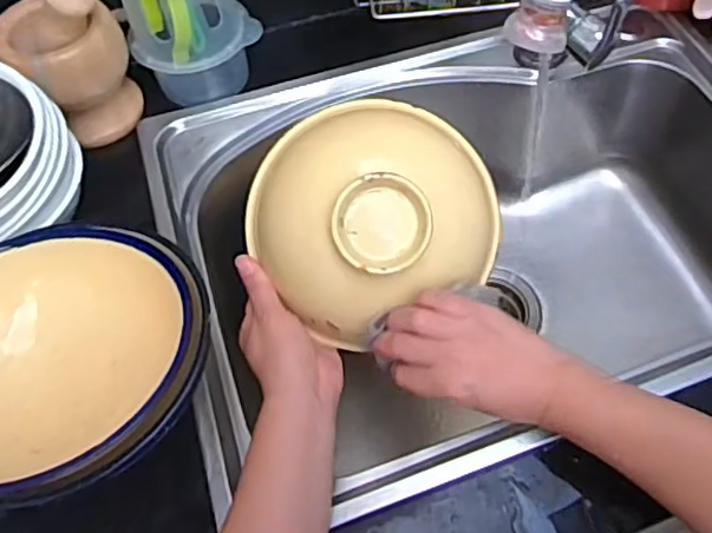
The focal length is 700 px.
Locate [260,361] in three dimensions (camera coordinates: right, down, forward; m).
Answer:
(-0.064, 0.065, 0.502)

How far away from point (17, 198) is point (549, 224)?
544 millimetres

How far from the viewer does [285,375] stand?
1.612 feet

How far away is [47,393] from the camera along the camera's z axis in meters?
0.490

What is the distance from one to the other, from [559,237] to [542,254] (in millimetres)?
32

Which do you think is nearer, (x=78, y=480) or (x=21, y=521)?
(x=78, y=480)

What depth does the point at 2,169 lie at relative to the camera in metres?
0.545

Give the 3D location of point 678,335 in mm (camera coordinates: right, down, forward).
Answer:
(343, 73, 716)

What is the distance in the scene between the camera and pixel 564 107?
2.495 feet

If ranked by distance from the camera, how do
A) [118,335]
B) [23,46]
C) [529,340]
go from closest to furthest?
[529,340] → [118,335] → [23,46]

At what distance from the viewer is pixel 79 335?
0.508 meters

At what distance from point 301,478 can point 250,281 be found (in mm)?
152

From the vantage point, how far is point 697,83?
0.667m

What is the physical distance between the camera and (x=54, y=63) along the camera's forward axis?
23.65 inches

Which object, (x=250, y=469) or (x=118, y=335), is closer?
(x=250, y=469)

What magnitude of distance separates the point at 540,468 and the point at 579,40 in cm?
38.6

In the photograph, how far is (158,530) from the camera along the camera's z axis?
0.501 m

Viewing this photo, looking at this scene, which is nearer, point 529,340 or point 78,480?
point 78,480

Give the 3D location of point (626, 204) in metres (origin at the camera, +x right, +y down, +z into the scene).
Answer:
(0.318, -0.073, 0.786)

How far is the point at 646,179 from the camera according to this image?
0.787 meters

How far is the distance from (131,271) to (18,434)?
0.426 ft

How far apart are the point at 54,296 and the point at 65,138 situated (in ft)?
0.501

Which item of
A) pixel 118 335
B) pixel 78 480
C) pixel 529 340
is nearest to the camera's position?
pixel 78 480
